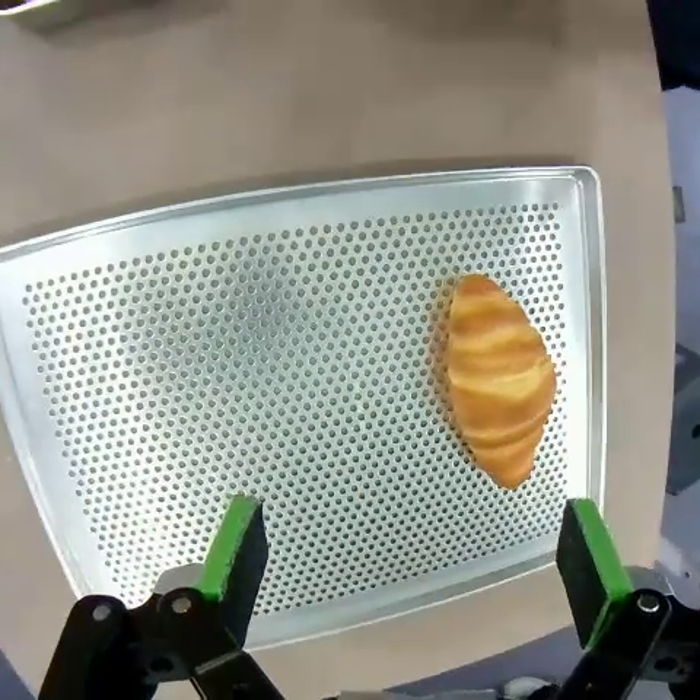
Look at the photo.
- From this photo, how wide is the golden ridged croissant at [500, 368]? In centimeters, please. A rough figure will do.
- about 7 centimeters
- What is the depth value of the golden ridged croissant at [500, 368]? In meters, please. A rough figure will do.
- about 0.30 meters
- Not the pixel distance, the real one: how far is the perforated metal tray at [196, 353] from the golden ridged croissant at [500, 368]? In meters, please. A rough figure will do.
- about 0.18 meters
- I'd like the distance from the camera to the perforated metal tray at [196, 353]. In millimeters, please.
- about 292 millimeters
